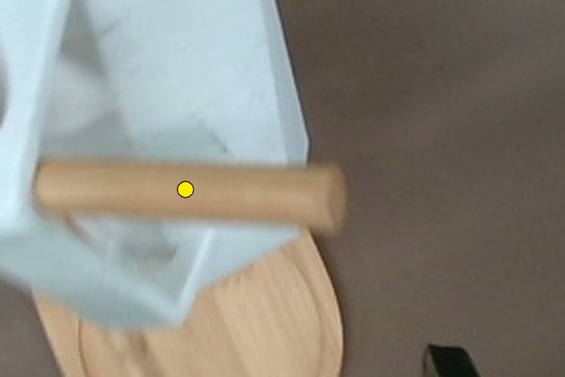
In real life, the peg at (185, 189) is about 5.2 cm long.
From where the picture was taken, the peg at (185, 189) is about 12.7 cm away.
